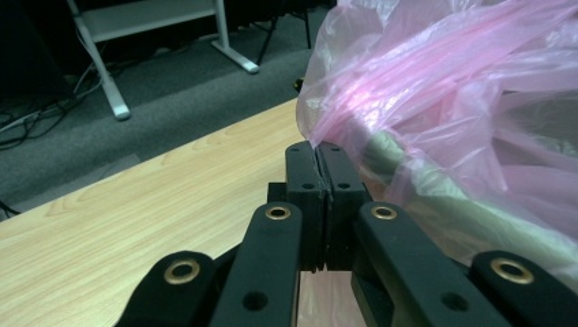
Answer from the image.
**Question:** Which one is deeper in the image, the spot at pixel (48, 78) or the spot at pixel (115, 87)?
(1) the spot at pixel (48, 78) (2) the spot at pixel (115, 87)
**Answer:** (2) the spot at pixel (115, 87)

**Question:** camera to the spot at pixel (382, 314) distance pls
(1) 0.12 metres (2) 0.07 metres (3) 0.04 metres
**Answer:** (2) 0.07 metres

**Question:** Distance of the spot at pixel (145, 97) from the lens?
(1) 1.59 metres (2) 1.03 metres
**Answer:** (1) 1.59 metres

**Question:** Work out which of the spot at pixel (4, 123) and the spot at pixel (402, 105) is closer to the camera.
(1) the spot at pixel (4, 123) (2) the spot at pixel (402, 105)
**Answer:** (2) the spot at pixel (402, 105)

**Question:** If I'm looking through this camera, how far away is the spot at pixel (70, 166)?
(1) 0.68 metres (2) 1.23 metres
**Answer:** (2) 1.23 metres

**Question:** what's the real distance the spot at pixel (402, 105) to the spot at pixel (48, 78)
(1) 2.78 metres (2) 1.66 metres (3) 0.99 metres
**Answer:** (2) 1.66 metres

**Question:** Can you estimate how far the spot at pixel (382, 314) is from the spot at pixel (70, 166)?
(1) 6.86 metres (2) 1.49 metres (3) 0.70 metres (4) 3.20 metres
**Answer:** (2) 1.49 metres

